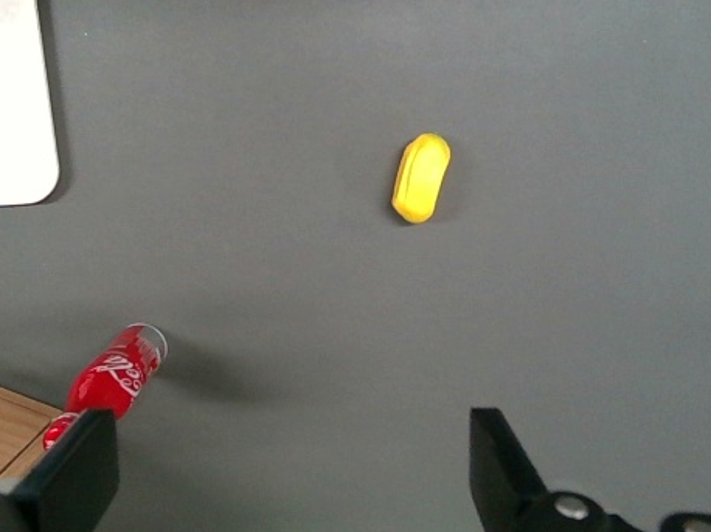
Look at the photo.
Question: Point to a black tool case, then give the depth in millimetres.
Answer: No black tool case in this image

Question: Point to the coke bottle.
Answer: (120, 368)

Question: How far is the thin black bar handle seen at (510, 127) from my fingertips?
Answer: Not in frame

